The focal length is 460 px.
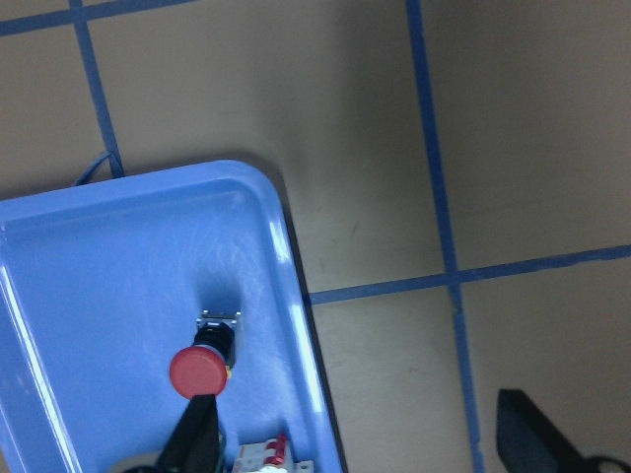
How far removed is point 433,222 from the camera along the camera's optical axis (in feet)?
1.027

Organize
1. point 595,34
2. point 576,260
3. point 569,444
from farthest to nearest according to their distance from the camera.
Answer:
1. point 576,260
2. point 595,34
3. point 569,444

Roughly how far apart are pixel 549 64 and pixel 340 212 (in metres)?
0.164

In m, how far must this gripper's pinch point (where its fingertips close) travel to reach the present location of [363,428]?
0.201

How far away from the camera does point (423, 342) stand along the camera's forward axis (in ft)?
1.081

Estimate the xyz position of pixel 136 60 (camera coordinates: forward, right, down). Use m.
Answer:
(0.296, -0.118, -0.115)

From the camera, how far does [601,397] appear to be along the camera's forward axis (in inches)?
13.25

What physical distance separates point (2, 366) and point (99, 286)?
0.083 m

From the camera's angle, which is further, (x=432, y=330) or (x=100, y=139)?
(x=432, y=330)

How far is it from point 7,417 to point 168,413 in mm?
108

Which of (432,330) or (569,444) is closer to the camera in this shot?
(569,444)

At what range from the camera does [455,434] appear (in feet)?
1.125

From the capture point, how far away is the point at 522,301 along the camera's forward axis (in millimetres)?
323

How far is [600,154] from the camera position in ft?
0.994

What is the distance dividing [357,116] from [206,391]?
197 mm

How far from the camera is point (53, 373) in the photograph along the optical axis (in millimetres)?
331

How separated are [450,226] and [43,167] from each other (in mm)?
279

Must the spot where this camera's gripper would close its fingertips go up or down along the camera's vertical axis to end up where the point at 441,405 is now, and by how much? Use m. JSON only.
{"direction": "down", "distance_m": 0.066}

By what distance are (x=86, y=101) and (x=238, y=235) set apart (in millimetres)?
132

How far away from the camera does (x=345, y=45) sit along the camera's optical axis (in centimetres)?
29.2

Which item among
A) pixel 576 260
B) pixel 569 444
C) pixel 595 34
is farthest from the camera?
pixel 576 260

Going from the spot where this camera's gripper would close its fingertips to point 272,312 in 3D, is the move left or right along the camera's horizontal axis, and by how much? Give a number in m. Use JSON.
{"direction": "left", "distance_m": 0.045}

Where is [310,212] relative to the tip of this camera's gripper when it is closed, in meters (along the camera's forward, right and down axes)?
(0.151, -0.018, -0.075)

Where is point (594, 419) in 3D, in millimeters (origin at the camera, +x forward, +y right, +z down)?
(340, 206, 135)

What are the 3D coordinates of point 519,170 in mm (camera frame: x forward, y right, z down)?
(306, 134, -45)

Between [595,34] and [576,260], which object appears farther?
[576,260]

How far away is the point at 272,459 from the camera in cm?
33.5
